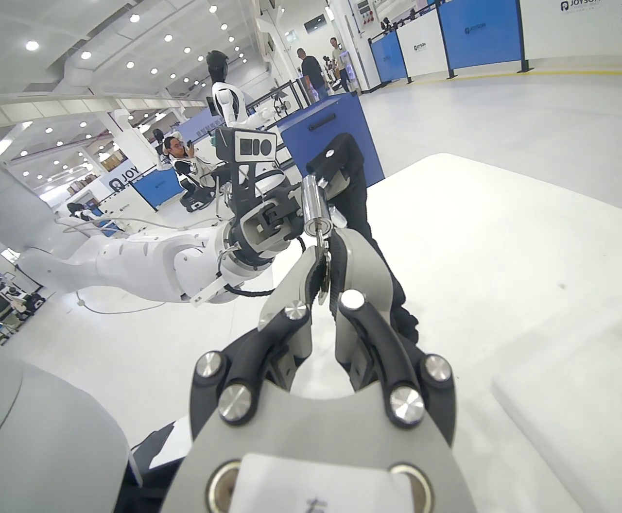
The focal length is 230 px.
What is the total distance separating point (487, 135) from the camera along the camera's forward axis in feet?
6.23

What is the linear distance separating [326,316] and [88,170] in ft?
22.18

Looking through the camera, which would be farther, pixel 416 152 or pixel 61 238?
pixel 416 152

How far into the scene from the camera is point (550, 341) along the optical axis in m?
0.25

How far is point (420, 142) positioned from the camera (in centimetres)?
235.4

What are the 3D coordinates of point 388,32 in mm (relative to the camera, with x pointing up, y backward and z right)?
(3994, -4210, 1423)

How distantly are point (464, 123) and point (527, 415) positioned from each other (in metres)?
2.79

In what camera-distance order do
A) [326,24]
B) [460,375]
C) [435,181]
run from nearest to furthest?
1. [460,375]
2. [435,181]
3. [326,24]

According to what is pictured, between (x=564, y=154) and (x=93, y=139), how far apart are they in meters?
7.48

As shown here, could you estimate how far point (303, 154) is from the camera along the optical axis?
3.605 ft

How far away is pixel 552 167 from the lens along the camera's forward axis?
1313mm

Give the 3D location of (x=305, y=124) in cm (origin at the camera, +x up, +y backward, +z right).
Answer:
(53.9, -104.2, -3.3)

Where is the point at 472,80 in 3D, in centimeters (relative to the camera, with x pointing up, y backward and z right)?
(227.9, -310.9, 222.7)

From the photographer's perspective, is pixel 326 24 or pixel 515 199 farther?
pixel 326 24

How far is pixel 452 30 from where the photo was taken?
10.263 feet

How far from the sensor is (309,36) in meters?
5.31

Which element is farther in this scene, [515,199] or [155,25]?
[155,25]

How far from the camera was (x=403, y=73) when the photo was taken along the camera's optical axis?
4416mm

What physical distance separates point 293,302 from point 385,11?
6.34 metres

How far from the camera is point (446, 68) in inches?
142.67

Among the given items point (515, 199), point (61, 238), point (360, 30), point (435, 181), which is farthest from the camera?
point (360, 30)

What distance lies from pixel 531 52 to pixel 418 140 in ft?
5.72

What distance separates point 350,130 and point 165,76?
254.59 inches
